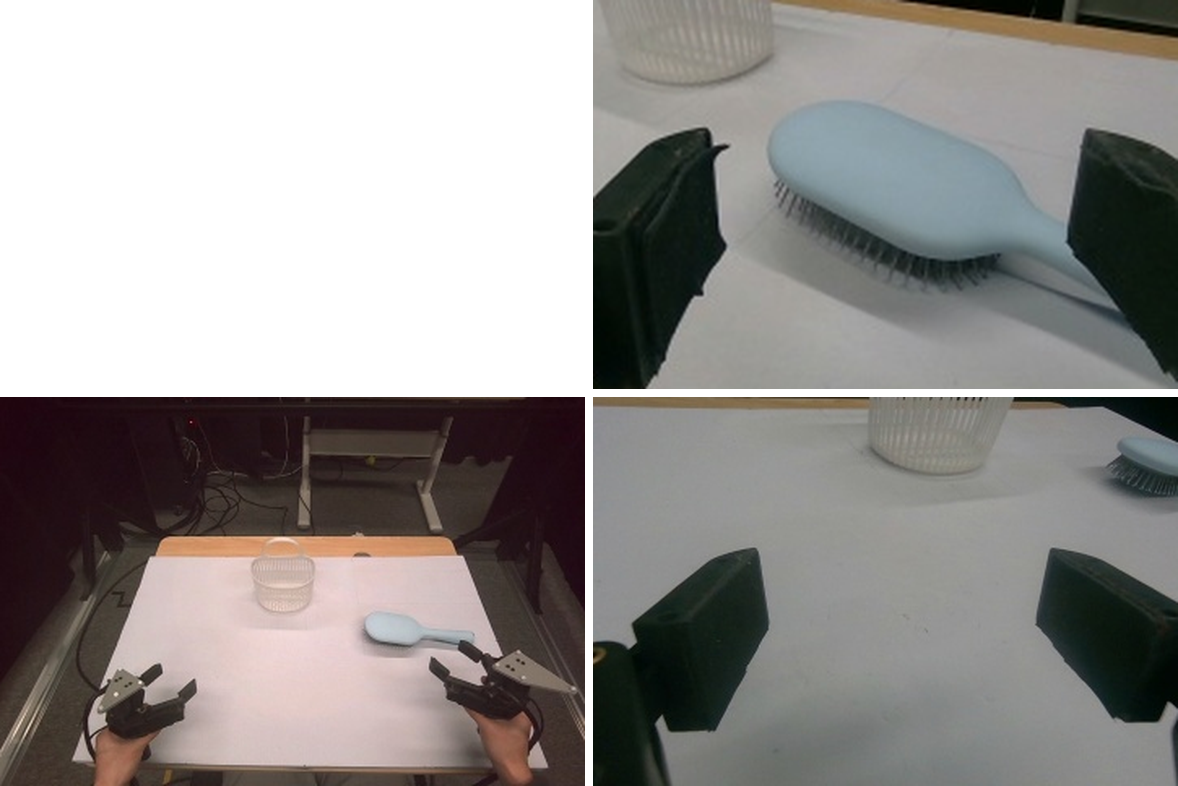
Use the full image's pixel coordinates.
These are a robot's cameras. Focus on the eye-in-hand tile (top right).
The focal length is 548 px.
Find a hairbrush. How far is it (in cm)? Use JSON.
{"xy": [898, 184], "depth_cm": 21.6}
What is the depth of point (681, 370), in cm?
20.0
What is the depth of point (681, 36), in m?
0.363
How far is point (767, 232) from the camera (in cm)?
25.9
